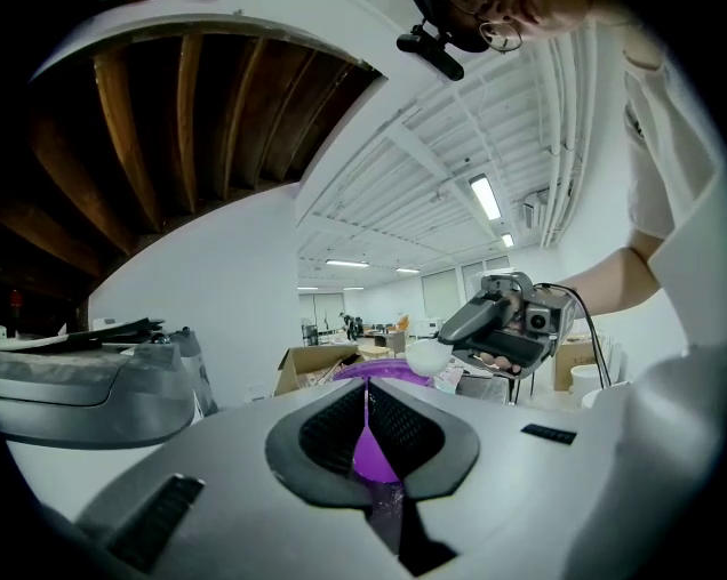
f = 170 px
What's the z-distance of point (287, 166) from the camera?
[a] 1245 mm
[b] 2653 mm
a
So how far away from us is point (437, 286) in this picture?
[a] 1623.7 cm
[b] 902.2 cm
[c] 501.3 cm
c
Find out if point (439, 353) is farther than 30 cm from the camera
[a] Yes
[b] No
b
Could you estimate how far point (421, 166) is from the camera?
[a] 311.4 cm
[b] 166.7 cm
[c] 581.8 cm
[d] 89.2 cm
b
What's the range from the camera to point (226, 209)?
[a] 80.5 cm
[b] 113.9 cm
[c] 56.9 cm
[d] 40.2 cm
b
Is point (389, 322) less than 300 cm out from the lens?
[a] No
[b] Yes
a
